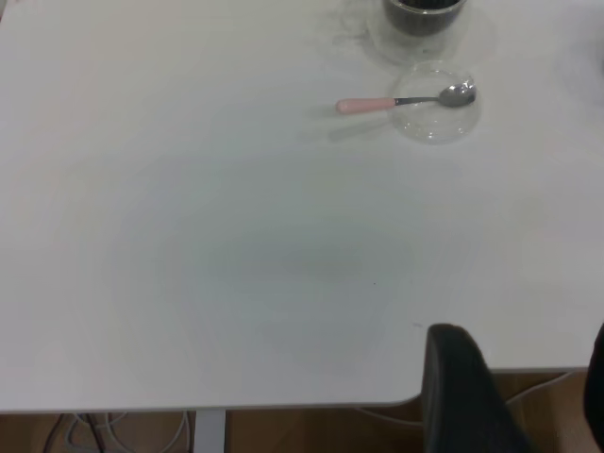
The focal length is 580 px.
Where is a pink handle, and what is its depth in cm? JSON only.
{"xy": [346, 106], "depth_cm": 55.8}
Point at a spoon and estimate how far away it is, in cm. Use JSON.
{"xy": [460, 94], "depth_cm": 56.3}
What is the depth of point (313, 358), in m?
0.46
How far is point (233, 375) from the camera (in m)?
0.46
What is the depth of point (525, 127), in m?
0.55
